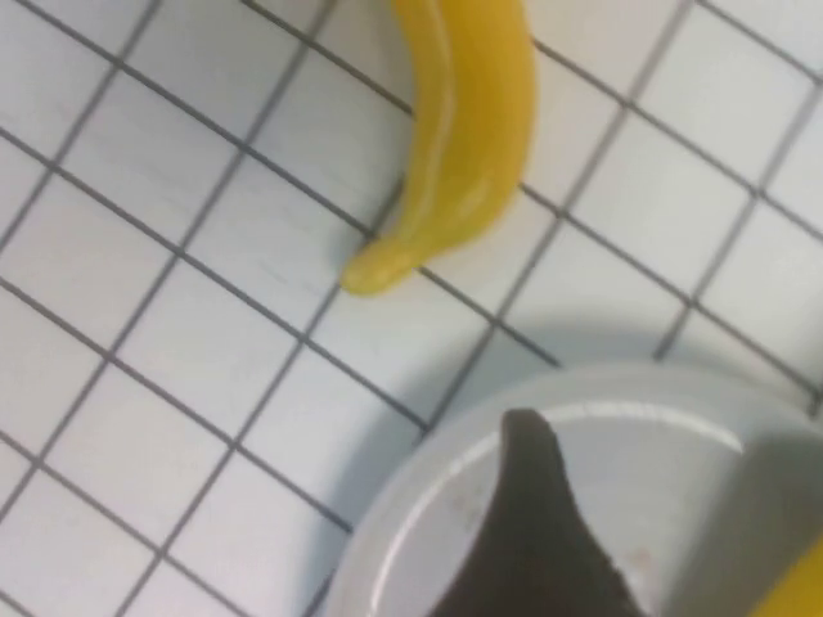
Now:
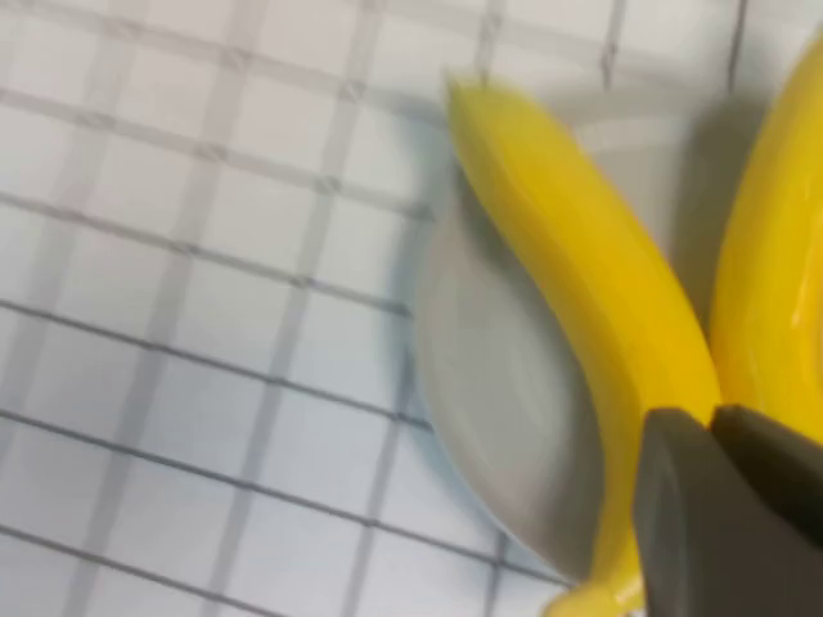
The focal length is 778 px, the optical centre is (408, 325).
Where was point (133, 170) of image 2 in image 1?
[78, 247]
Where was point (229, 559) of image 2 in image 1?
out of view
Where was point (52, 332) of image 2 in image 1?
out of view
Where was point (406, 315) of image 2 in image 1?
[345, 521]
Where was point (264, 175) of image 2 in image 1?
[230, 303]
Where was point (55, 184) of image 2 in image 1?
out of view
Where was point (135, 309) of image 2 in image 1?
[41, 414]
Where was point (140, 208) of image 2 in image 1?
[75, 297]
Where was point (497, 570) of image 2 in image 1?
out of view
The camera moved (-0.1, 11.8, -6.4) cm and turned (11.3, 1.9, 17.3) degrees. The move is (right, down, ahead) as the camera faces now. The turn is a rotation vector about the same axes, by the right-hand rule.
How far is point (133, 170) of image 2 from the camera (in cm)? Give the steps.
Same point in image 1: (78, 247)
Lens distortion: small
With the camera's turn undone = (78, 247) rotated by (-11.3, -1.9, -17.3) degrees = (58, 507)
Disparity in y = 507 − 170 = 337 px
Pixels from centre = 507 − 325 = 182 px
Depth = (focal length × move down − pixels from centre × move ahead) ÷ disparity = (778 × 11.8 − 182 × (-6.4)) ÷ 337 = (9180.4 − (-1164.8)) ÷ 337 = 10345.2 ÷ 337 = 30.7 cm
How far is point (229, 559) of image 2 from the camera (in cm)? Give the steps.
Same point in image 1: out of view, so can't triangulate
Depth by eye ≈ 28.5 cm
